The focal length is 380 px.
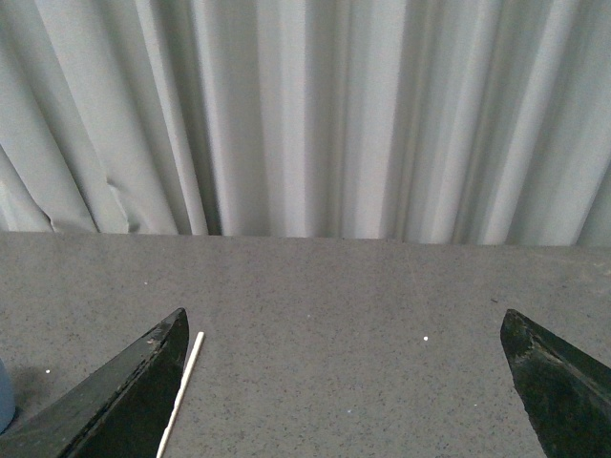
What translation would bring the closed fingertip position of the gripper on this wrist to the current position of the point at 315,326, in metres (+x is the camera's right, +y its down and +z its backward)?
(0.005, 0.099, -0.396)

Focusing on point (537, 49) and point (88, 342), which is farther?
point (537, 49)

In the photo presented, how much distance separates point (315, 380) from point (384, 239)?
0.35 m

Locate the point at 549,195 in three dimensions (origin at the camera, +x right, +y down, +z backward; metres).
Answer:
(0.433, -0.069, -0.671)

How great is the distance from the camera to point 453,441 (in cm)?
36.3

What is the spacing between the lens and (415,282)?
576 mm

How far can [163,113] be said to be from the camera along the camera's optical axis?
58.6 centimetres

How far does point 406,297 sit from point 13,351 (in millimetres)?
514

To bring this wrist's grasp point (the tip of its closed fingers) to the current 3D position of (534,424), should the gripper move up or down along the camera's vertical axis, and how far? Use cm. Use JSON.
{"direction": "down", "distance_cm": 2.2}

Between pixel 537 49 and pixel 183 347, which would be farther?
pixel 537 49

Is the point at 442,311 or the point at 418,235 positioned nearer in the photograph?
the point at 442,311

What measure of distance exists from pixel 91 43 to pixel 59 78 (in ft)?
0.32

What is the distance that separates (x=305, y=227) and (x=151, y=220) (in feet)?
0.93

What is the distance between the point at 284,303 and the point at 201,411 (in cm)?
18.5

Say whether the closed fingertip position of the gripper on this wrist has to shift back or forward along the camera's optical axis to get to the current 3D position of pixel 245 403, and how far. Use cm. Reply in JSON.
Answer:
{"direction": "forward", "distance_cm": 30.0}

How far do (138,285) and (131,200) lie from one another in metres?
0.18

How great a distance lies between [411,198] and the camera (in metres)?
0.69

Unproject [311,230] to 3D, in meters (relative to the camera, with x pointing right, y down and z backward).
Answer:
(0.011, -0.006, -0.706)

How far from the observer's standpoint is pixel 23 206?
683mm

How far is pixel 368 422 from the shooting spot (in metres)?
0.38

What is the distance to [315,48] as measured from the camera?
0.55 m

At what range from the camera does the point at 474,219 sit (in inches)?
27.84

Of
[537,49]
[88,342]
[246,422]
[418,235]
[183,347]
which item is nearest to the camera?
[183,347]

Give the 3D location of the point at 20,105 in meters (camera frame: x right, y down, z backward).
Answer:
(-0.436, -0.196, -0.575)

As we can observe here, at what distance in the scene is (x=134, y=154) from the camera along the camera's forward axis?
62.2 centimetres

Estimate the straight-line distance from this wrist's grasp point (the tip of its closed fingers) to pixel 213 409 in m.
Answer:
0.35

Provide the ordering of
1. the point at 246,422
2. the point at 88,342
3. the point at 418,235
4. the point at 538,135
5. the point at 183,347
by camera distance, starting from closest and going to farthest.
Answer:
the point at 183,347, the point at 246,422, the point at 88,342, the point at 538,135, the point at 418,235
